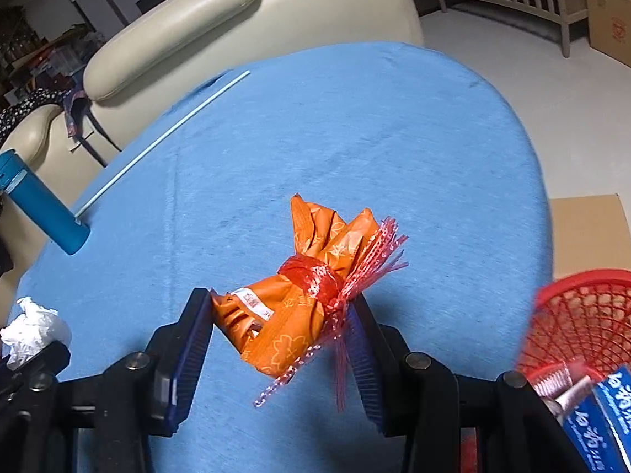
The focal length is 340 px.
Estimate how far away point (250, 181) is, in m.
0.41
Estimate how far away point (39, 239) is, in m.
1.03
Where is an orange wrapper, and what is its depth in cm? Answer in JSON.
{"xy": [271, 318], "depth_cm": 11.5}
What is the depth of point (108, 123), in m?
0.84
